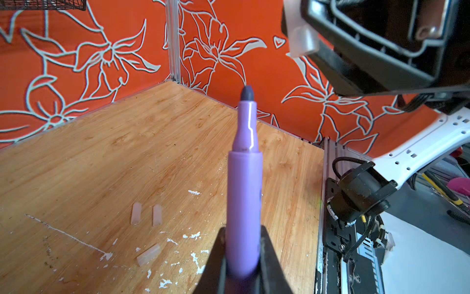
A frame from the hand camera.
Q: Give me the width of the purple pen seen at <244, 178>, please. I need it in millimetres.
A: About 14 millimetres.
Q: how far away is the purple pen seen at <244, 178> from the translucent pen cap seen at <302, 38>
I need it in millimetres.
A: About 76 millimetres.
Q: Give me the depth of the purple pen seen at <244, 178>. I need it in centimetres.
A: About 6.3 centimetres.
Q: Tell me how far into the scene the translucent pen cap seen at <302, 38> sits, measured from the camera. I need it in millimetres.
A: About 88 millimetres.
